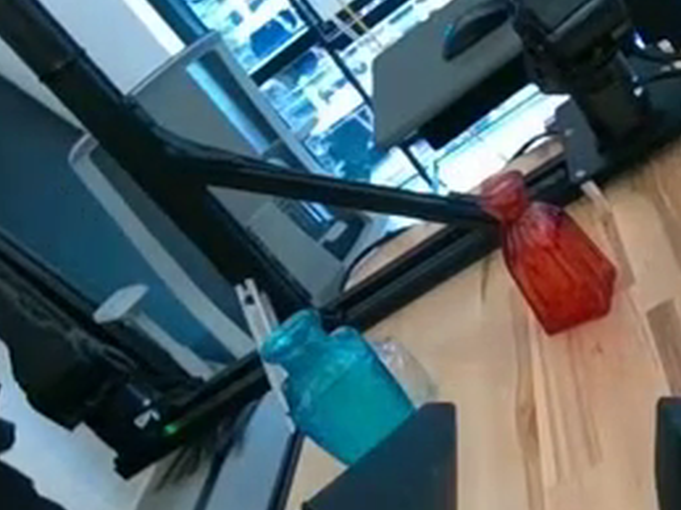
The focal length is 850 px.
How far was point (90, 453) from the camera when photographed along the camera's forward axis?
11.223 ft

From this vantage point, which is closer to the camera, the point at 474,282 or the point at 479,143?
the point at 474,282

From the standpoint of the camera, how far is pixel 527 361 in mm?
590

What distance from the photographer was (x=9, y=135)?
3577 millimetres

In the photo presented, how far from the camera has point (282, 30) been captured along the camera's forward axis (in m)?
3.543

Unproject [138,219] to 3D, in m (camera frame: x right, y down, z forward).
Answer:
(-0.438, -0.077, 2.009)

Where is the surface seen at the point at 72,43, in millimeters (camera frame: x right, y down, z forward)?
(-219, -177, 767)

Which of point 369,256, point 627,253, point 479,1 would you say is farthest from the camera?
point 479,1

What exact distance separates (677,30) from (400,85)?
42.1 cm

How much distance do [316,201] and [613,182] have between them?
26.7cm

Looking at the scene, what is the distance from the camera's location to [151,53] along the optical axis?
3743mm

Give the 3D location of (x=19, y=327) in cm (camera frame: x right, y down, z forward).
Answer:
(-31.2, 7.3, 90.6)

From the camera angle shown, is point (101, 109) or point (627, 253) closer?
point (627, 253)

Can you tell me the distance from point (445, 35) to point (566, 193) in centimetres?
66.7

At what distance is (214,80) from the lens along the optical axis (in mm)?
2104

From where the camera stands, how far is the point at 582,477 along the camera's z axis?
45.6cm

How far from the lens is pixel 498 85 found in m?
1.096

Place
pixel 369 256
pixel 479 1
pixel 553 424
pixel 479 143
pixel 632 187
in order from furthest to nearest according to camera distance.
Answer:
pixel 479 1
pixel 479 143
pixel 369 256
pixel 632 187
pixel 553 424

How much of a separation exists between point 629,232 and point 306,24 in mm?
3009

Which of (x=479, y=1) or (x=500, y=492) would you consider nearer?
(x=500, y=492)

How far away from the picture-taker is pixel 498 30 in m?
1.186

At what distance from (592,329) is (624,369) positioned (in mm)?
63

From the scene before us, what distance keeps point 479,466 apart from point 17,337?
0.555m
